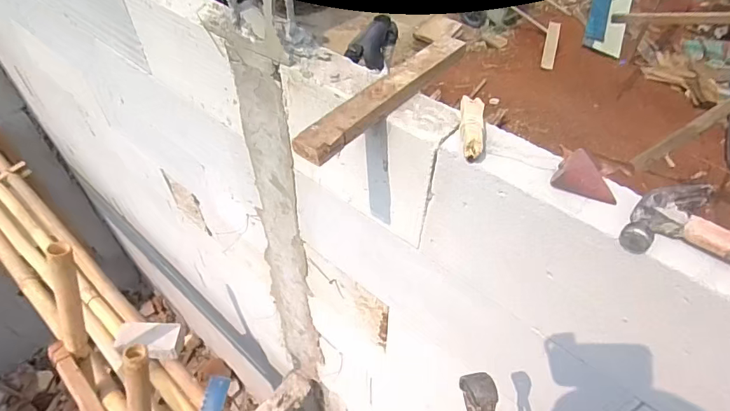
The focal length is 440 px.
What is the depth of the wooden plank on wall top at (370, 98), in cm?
53.5
